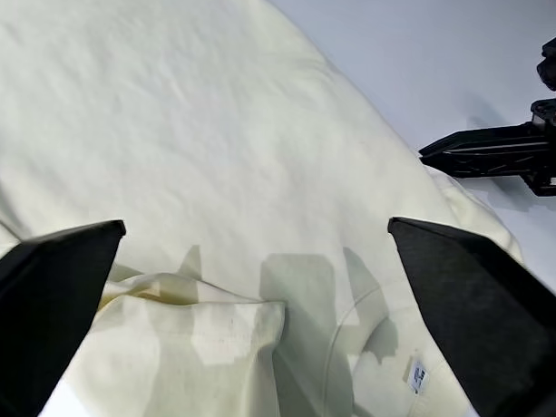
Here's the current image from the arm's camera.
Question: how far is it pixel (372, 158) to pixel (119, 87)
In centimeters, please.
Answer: 20.7

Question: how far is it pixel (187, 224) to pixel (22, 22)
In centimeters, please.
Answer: 22.8

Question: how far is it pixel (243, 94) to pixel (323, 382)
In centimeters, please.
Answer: 22.1

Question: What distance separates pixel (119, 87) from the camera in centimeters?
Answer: 21.5

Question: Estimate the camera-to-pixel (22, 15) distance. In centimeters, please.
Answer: 22.7

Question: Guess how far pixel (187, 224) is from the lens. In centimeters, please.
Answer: 17.6

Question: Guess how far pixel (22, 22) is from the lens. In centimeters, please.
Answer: 22.4

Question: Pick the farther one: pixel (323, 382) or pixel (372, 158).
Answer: pixel (372, 158)

